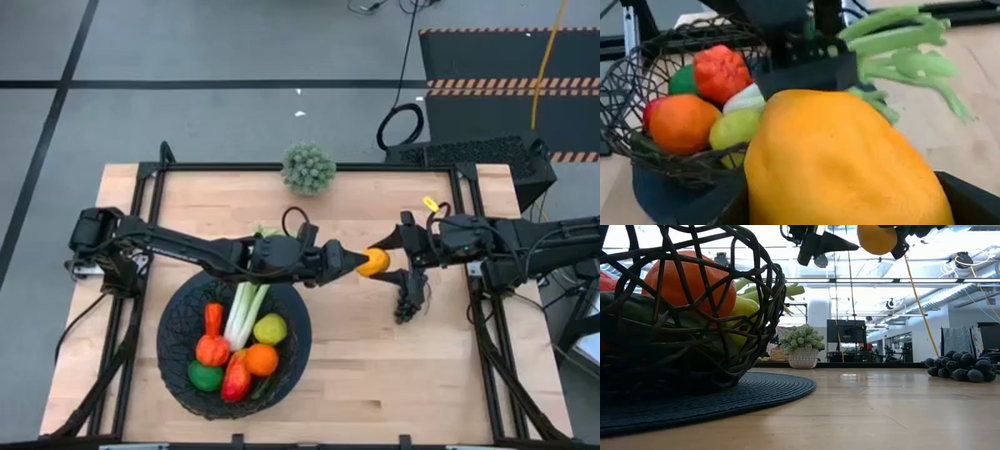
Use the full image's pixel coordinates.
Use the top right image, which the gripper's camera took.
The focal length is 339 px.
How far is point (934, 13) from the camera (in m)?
0.68
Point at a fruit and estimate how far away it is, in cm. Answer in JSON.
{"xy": [926, 204], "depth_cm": 8.1}
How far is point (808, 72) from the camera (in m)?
0.19
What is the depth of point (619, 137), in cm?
37.4
